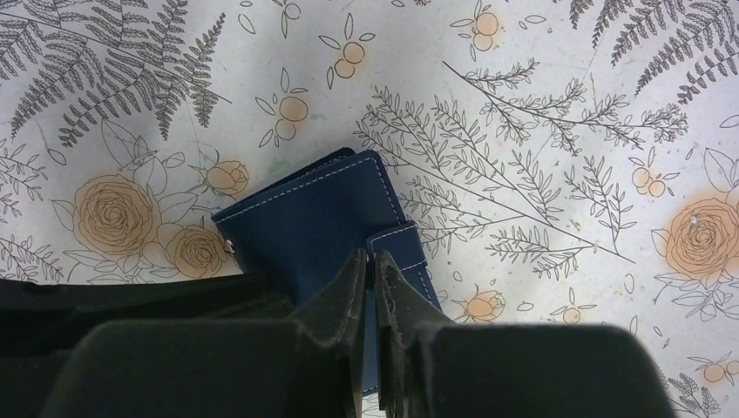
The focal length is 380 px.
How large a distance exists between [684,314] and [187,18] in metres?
0.283

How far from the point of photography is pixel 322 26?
0.165m

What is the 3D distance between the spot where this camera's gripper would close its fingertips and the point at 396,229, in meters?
0.018

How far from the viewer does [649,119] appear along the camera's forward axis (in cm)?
17.7

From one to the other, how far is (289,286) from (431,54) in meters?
0.123

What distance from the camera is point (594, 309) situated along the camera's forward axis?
0.636ft

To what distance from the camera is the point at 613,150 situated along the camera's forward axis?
17.9 centimetres

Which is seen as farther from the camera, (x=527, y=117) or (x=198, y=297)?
(x=527, y=117)

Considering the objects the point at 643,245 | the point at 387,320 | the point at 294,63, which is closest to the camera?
the point at 387,320

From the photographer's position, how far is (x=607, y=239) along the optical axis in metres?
0.187

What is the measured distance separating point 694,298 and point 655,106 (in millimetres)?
103

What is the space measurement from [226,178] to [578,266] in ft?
0.583

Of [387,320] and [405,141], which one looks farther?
[405,141]

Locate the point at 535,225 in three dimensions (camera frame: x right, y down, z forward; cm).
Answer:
(8.0, 0.6, 18.5)

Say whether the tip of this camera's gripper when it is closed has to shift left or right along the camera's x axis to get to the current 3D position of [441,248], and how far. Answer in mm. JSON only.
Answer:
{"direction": "right", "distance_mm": 34}

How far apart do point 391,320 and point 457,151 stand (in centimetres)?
11.4

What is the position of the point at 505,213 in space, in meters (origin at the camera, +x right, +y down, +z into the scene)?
(0.064, 0.000, 0.183)

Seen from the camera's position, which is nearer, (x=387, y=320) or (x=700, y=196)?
(x=387, y=320)

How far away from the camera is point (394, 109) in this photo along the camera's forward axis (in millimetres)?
172

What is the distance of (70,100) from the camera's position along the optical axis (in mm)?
166

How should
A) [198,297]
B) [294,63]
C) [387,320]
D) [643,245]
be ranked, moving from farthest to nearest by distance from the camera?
1. [643,245]
2. [294,63]
3. [198,297]
4. [387,320]

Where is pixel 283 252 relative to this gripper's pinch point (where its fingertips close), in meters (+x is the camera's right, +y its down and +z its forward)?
(-0.039, -0.001, 0.018)

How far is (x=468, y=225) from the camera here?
0.602ft

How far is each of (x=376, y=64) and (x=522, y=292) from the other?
0.132m

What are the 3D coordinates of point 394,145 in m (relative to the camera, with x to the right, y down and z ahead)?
(0.010, -0.031, 0.175)

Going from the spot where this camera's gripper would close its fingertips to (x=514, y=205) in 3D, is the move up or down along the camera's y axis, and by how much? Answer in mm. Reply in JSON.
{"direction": "up", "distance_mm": 22}

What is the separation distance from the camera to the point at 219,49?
0.541 ft
